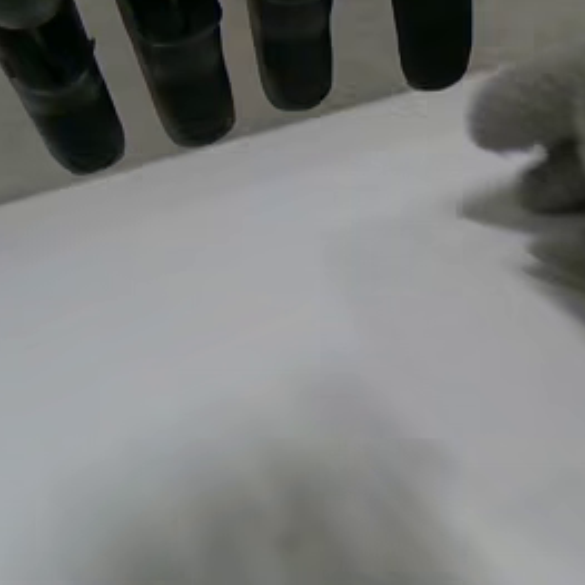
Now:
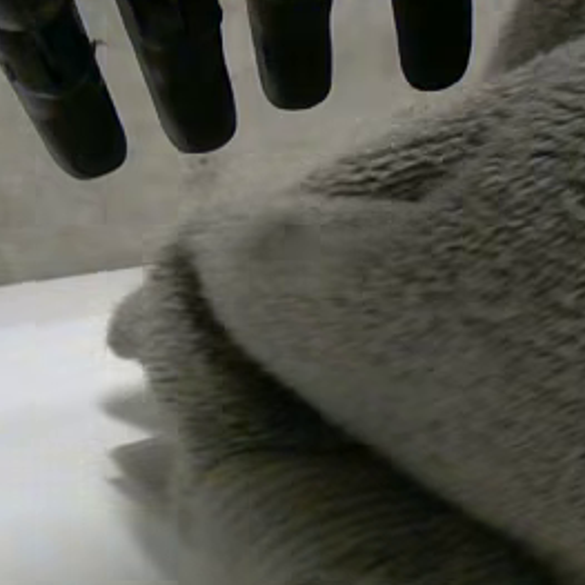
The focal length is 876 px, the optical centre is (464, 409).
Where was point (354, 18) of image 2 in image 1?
out of view
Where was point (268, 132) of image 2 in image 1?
out of view
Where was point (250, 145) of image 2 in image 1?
out of view
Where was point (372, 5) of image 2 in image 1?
out of view
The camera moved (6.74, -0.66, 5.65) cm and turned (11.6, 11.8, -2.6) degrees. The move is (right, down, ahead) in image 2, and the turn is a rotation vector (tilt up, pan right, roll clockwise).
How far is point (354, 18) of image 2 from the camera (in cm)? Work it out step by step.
In image 1: out of view, so can't triangulate
Depth by eye: about 75.4 cm
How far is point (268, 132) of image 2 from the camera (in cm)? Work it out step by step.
In image 1: out of view, so can't triangulate
Depth by eye: about 73.0 cm
